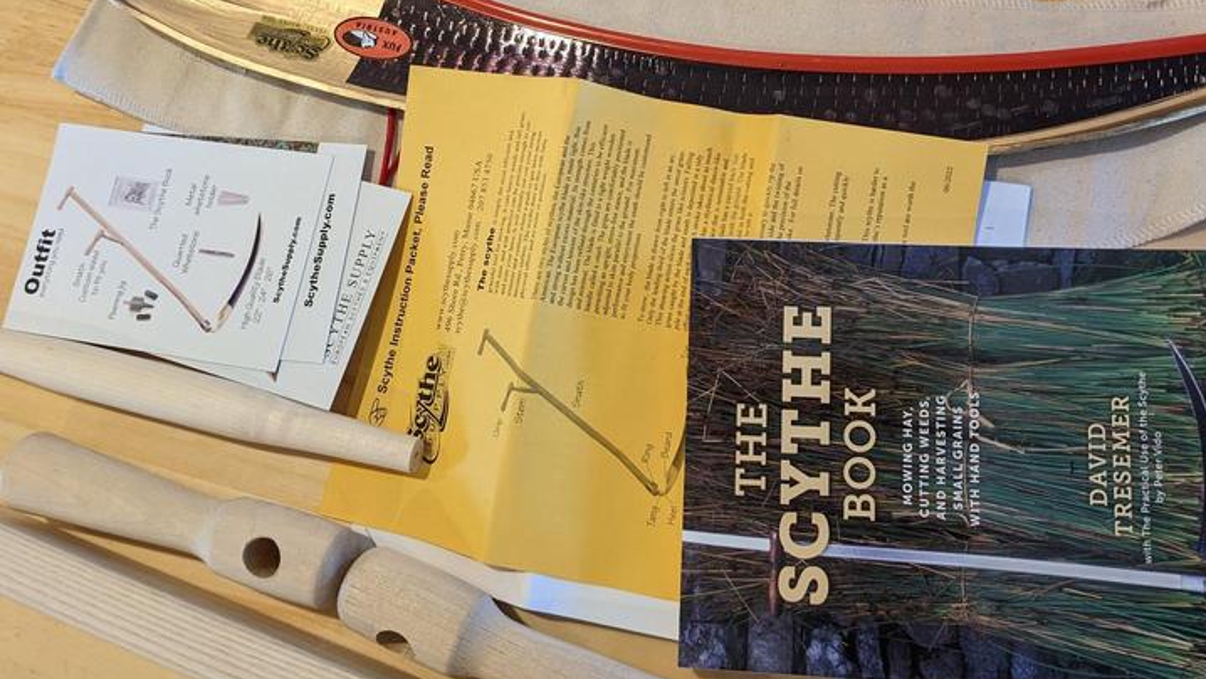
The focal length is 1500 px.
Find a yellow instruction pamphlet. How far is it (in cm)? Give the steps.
Pixel: (590, 301)
Edge pixels: (348, 518), (807, 120)
Size in the image = √((807 - 348)² + (518 - 120)²) = 608 px
Real size ≈ 28.7 cm
Distance = focal length × real size / size in the image = 1500 × 28.7 / 608 = 70.8 cm
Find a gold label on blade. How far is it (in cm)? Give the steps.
Pixel: (289, 37)
Edge pixels: (249, 31), (330, 46)
Size in the image = √((330 - 249)² + (46 - 31)²) = 82 px
Real size ≈ 4.0 cm
Distance = focal length × real size / size in the image = 1500 × 4.0 / 82 = 73.2 cm
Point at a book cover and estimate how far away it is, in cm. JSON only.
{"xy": [978, 468], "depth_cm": 66.6}
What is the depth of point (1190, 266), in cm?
66.9
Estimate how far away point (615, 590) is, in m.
0.687
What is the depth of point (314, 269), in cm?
72.3
